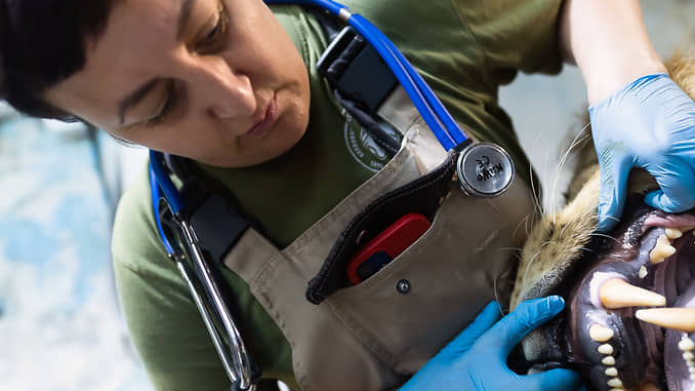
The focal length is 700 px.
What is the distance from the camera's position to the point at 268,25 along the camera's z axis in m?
0.80

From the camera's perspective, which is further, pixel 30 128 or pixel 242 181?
pixel 30 128

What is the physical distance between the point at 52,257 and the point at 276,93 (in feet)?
4.72

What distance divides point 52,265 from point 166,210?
4.10 feet

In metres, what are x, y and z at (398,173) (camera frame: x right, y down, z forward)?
(0.06, -0.03, 0.88)

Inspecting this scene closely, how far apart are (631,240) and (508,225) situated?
0.61ft

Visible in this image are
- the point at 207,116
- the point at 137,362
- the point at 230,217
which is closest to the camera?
the point at 207,116

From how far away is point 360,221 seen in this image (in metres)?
0.83

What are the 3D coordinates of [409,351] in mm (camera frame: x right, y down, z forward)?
(87, 215, 976)

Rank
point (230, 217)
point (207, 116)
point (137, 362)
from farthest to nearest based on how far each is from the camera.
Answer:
point (137, 362)
point (230, 217)
point (207, 116)

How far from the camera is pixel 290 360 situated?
97 cm

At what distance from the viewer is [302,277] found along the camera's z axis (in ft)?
2.97

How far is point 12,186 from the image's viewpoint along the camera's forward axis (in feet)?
7.01

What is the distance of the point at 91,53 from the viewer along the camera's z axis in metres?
0.64

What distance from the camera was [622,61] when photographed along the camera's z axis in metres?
0.89

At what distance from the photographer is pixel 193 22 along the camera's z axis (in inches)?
26.5

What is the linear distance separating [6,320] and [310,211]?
1.38 metres

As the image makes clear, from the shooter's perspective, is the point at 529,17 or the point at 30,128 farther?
the point at 30,128

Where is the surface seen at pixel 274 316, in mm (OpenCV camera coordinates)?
(-93, 155, 917)

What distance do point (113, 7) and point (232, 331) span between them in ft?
1.32

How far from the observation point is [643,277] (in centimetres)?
71

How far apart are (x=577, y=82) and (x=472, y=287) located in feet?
4.29

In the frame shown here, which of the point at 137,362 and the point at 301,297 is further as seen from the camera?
the point at 137,362
